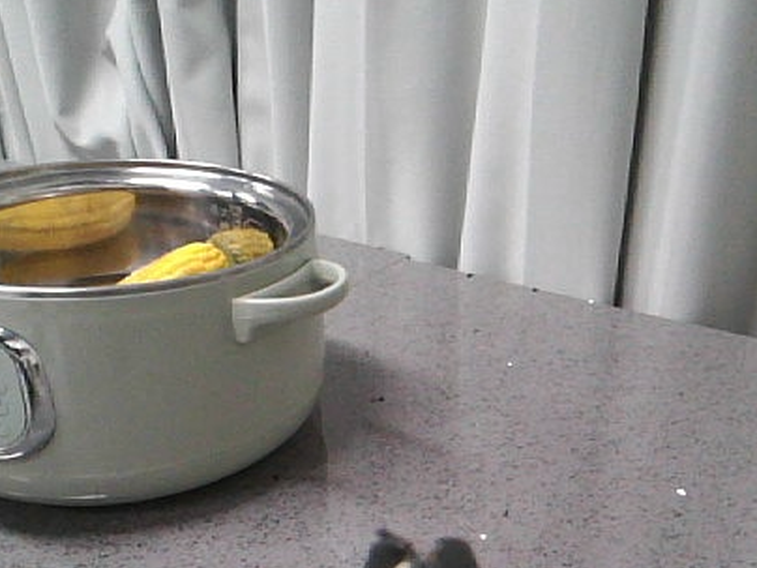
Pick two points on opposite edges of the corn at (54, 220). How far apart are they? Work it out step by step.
Actual span ≈ 3.2 cm
Opposite edges: (51, 197), (58, 247)
Apparent span = √((58 - 51)² + (247 - 197)²) = 50 px
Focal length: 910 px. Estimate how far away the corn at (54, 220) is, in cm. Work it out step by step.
Depth = focal length · actual span / apparent span = 910 · 3.2 / 50 = 58.2 cm
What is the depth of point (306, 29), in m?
0.854
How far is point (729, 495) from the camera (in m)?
0.538
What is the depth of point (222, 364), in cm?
47.0
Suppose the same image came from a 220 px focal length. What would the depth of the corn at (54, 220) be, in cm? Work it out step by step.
Depth = focal length · actual span / apparent span = 220 · 3.2 / 50 = 14.1 cm
